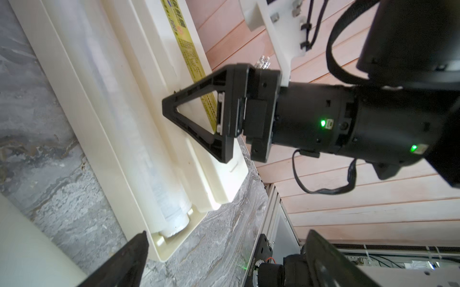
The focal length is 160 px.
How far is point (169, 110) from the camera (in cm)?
14.4
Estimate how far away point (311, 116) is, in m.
0.121
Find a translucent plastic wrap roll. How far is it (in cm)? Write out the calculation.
Position in the image: (79, 18)
Edges: (100, 121), (143, 101)
Apparent span = √((143 − 100)² + (121 − 101)²) = 47 px
True span ≈ 4.5 cm
Depth = focal length × true span / apparent span = 160 × 4.5 / 47 = 15.3 cm
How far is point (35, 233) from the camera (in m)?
0.124
